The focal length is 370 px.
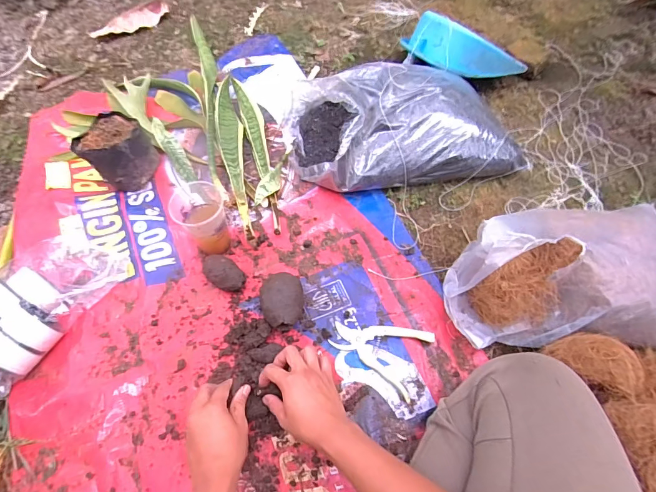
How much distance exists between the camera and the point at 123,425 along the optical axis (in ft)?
1.81

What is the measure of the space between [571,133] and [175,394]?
98.5 centimetres

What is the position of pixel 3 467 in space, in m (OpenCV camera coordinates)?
(-0.487, 0.332, 0.526)

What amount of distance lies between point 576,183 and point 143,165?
0.91 meters

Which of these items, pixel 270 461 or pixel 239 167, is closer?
pixel 270 461

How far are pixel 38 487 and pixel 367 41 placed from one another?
119.4 cm

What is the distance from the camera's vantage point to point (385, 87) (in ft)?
2.37

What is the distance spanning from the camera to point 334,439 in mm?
441

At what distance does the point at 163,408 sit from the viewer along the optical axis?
22.40 inches

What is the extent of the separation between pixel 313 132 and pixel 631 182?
66.5 centimetres

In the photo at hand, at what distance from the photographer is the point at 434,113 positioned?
713mm

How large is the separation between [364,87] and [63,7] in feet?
4.55

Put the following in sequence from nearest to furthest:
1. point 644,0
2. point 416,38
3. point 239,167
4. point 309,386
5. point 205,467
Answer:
point 205,467 < point 309,386 < point 239,167 < point 416,38 < point 644,0

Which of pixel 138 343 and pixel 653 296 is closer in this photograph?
pixel 653 296

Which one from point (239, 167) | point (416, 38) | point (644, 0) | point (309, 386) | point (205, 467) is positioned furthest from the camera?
point (644, 0)

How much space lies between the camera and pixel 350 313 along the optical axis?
0.64 m

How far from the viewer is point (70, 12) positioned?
4.416 feet

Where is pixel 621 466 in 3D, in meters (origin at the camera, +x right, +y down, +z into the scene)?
(0.302, 0.228, 0.400)

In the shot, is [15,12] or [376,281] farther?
[15,12]

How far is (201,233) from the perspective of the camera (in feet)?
1.95

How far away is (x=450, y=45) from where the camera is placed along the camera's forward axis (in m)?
0.84

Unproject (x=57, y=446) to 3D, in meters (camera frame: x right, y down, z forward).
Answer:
(-0.412, 0.304, 0.538)

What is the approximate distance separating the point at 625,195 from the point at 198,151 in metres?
0.93
